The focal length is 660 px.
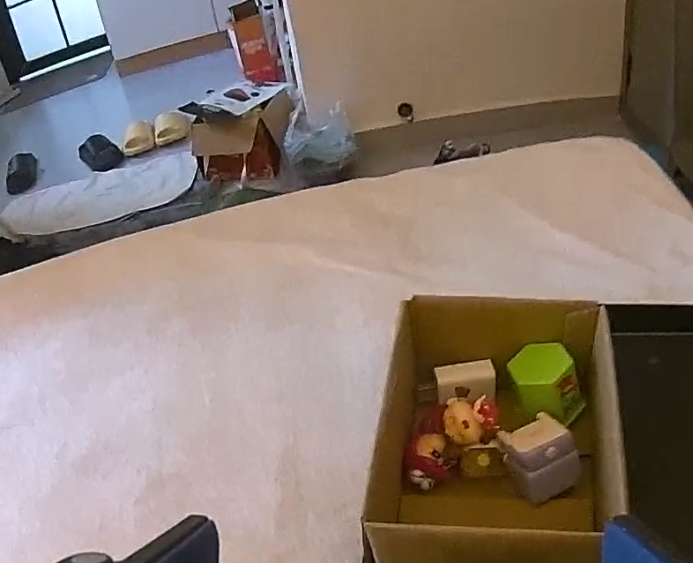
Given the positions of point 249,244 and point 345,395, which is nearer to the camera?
point 345,395

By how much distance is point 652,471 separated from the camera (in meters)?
0.42

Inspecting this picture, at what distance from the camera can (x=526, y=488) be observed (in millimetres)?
398

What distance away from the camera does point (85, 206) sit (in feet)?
5.67

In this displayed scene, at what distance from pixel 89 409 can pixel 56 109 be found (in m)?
2.28

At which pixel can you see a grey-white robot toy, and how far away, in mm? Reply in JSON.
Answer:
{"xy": [542, 457], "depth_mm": 395}

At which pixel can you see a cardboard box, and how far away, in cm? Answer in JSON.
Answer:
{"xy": [485, 554], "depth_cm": 32.2}

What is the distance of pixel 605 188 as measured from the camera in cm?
68.9

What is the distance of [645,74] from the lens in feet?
4.96

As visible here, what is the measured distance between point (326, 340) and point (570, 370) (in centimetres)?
23.2

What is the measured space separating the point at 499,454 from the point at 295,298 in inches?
11.07

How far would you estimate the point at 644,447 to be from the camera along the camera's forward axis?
17.23 inches

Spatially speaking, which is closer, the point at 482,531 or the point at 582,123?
the point at 482,531

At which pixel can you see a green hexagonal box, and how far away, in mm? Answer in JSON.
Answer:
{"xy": [547, 378], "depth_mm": 431}

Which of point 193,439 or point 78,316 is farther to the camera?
point 78,316

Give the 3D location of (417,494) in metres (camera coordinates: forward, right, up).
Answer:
(0.429, 0.047, -0.145)

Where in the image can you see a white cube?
[465, 382]

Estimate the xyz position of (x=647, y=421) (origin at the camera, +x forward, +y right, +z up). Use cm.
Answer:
(45.5, 22.9, -10.3)

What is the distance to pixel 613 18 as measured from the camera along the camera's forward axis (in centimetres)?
154.4

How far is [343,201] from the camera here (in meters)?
0.75

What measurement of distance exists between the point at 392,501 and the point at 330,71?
1.35 meters
